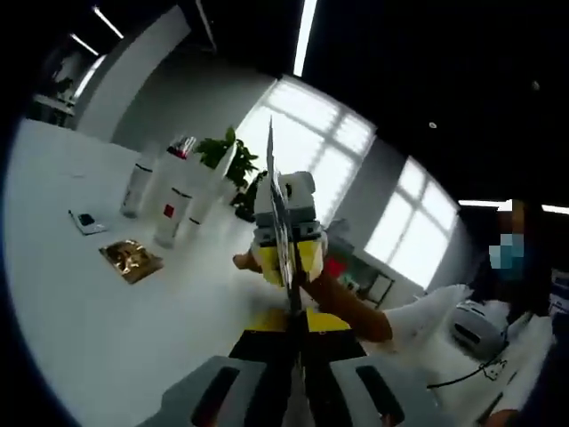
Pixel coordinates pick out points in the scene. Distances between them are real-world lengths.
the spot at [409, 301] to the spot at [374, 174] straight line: 230 cm
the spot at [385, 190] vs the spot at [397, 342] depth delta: 226 cm
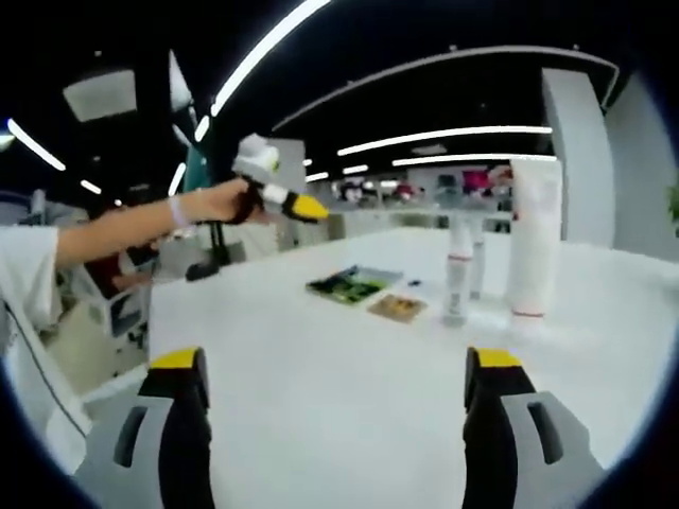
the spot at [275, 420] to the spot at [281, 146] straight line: 472 cm
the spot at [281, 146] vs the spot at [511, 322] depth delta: 394 cm
